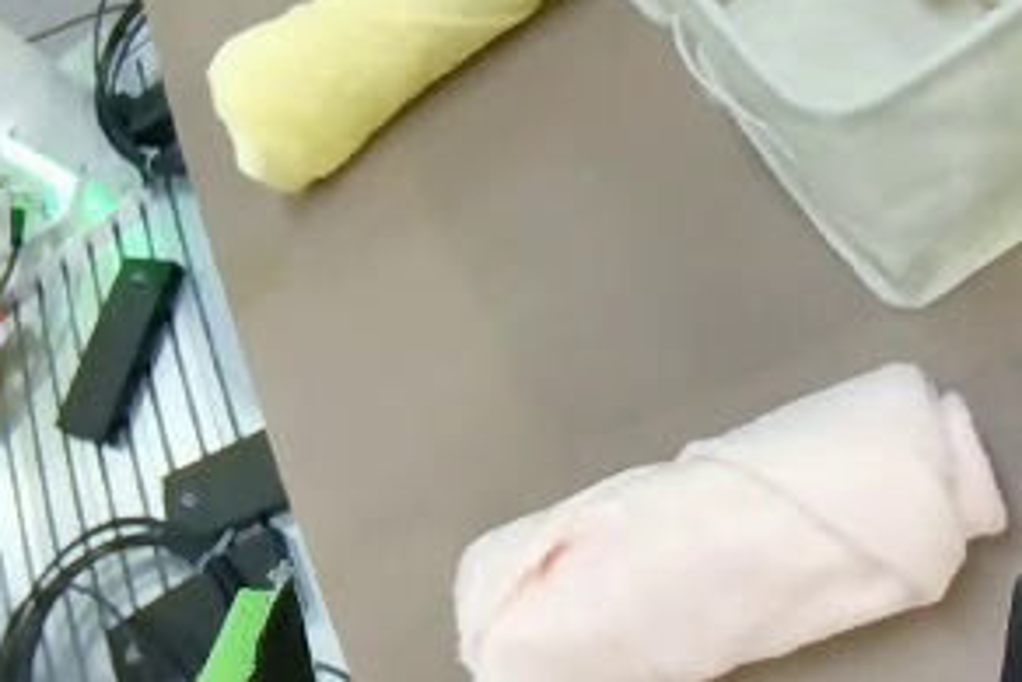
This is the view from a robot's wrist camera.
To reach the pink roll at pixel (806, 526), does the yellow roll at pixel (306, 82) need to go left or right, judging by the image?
Right

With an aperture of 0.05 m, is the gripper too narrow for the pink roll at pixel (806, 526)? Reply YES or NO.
YES

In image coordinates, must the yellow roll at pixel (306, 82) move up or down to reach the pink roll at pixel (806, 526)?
Down

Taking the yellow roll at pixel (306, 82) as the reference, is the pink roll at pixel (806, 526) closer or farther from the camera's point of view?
Closer

